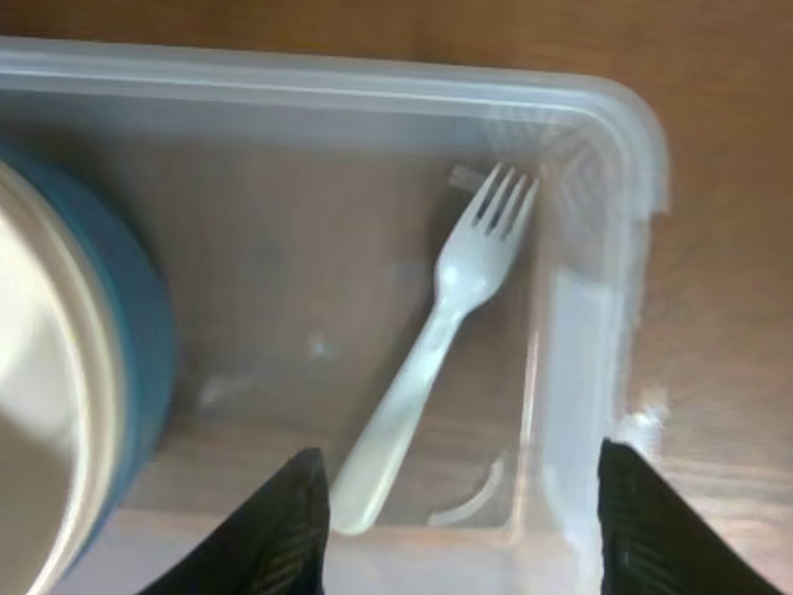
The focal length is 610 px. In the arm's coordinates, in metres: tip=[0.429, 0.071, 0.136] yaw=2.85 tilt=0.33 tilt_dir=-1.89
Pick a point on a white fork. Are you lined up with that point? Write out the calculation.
White fork: at (475, 261)
Going straight down, the gripper lands at: (445, 311)
Error right in the picture ≈ 0.011 m
Error up in the picture ≈ 0.019 m
Picture right, in the arm's axes = (cos(yaw), sin(yaw)) = (cos(2.85), sin(2.85)) = (-0.958, 0.287)
Picture up, in the arm's axes = (-sin(yaw), cos(yaw)) = (-0.287, -0.958)
Move = error right × picture right + error up × picture up = 0.011 × (-0.958, 0.287) + 0.019 × (-0.287, -0.958) = (-0.016, -0.015) m
New position = tip + move = (0.429, 0.071) + (-0.016, -0.015) = (0.413, 0.056) m
Length of the move = √((-0.016)² + (-0.015)²) = 0.022 m
Lined up (within 0.02 m)? 0.022 ≥ 0.02, so no
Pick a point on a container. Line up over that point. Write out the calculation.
Container: at (288, 167)
Going straight down, the gripper lands at: (445, 311)
Error right in the picture ≈ -0.061 m
Error up in the picture ≈ 0.055 m
Picture right, in the arm's axes = (cos(yaw), sin(yaw)) = (cos(2.85), sin(2.85)) = (-0.958, 0.287)
Picture up, in the arm's axes = (-sin(yaw), cos(yaw)) = (-0.287, -0.958)
Move = error right × picture right + error up × picture up = -0.061 × (-0.958, 0.287) + 0.055 × (-0.287, -0.958) = (0.043, -0.070) m
New position = tip + move = (0.429, 0.071) + (0.043, -0.070) = (0.472, 0.001) m
Length of the move = √(0.043² + (-0.070)²) = 0.082 m
Already lined up (within 0.02 m)? 0.082 ≥ 0.02, so no
